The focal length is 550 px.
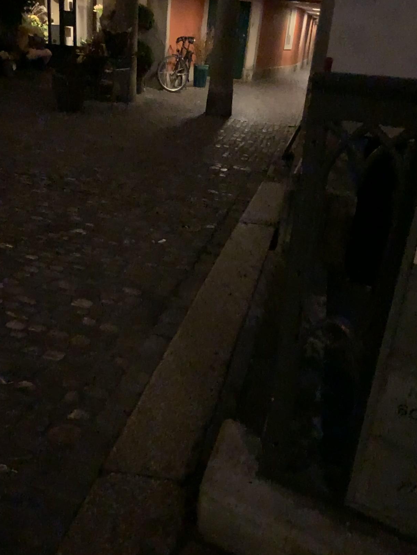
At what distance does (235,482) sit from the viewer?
142 centimetres

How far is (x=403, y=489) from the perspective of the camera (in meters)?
1.21

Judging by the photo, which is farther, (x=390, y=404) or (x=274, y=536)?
(x=274, y=536)

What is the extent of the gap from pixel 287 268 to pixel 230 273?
1.97 m

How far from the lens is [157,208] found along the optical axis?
14.7ft

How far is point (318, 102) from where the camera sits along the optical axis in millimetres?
1079

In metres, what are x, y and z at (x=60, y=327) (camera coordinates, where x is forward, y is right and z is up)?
(2.56, -0.69, -0.23)

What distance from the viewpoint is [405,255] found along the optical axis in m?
1.05

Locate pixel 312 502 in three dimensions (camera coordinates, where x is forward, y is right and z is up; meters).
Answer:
(1.37, 0.26, -0.56)

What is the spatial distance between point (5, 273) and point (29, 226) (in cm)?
77

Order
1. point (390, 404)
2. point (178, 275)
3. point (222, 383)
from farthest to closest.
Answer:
point (178, 275) → point (222, 383) → point (390, 404)

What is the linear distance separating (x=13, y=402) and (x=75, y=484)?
49 centimetres

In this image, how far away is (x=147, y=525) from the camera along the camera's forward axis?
5.00 feet

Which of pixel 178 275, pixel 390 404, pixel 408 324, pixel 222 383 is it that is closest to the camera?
pixel 408 324

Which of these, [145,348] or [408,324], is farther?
[145,348]

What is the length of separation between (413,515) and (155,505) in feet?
2.39

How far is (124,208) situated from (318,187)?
3.29m

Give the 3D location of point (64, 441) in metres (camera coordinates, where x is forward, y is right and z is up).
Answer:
(1.89, -0.49, -0.56)

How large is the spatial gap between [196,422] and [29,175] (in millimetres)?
3545

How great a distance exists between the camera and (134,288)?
3047mm

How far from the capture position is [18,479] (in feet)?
5.60

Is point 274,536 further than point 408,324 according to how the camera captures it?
Yes

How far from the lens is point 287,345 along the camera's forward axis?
4.26ft
